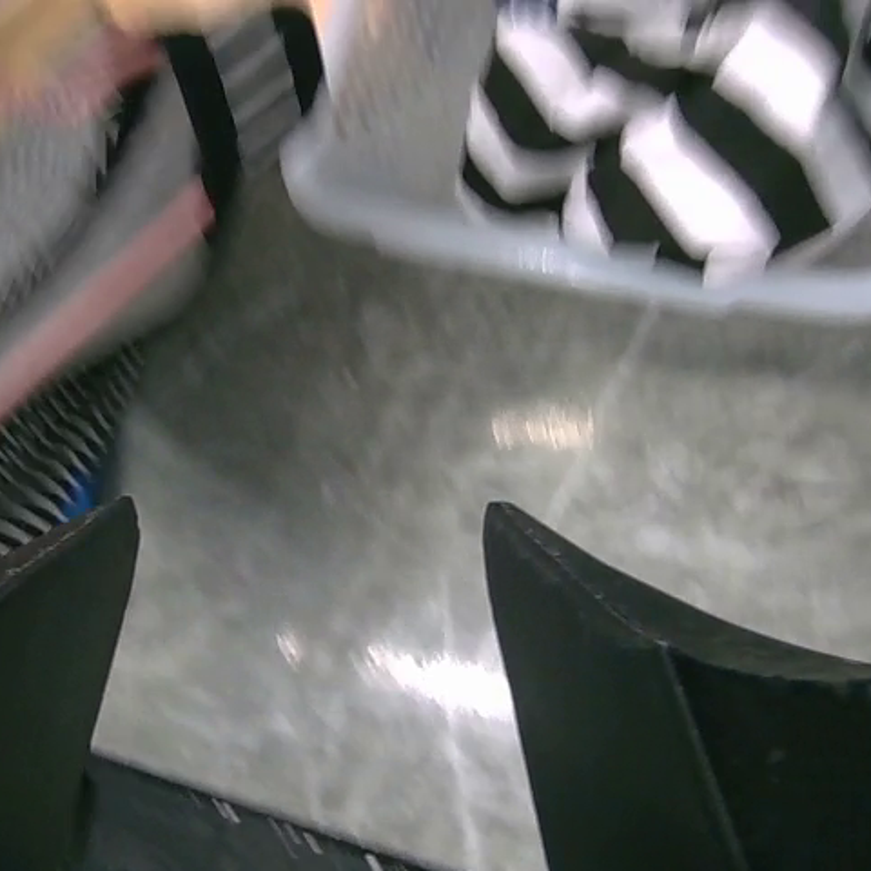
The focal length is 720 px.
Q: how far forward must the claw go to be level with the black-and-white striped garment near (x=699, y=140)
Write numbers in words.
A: Five inches
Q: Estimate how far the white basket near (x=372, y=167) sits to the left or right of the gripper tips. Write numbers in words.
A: One inch right
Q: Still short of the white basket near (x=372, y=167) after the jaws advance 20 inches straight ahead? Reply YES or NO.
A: NO
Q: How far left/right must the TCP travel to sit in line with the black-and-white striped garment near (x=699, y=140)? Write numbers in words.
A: Five inches right
